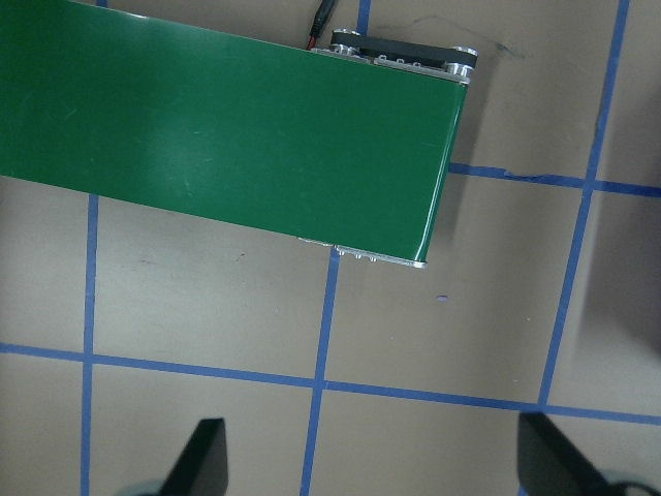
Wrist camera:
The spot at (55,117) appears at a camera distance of 40.0 cm.
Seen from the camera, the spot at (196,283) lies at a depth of 49.6 cm.
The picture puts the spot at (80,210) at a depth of 48.2 cm.
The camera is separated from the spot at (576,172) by 47.5 cm.
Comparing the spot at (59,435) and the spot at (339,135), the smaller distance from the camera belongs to the spot at (339,135).
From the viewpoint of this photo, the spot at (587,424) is 52.5 cm away.
